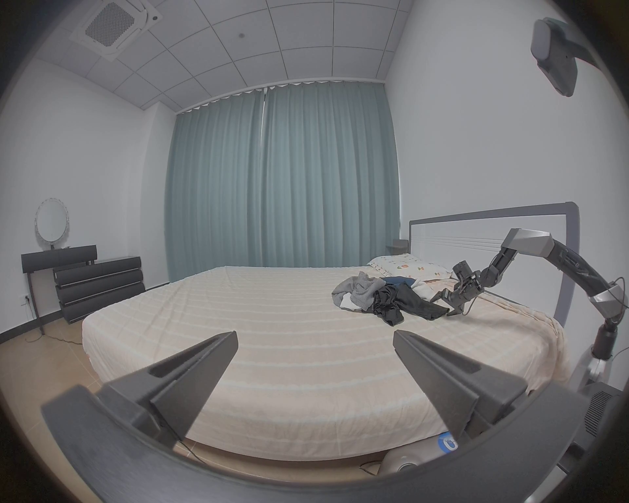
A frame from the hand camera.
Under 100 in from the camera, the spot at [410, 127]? yes
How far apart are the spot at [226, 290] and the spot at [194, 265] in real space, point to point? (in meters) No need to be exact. 1.65 m
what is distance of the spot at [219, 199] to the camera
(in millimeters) 2001 mm
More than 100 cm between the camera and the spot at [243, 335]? no
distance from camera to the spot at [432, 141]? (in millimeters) 1074 mm
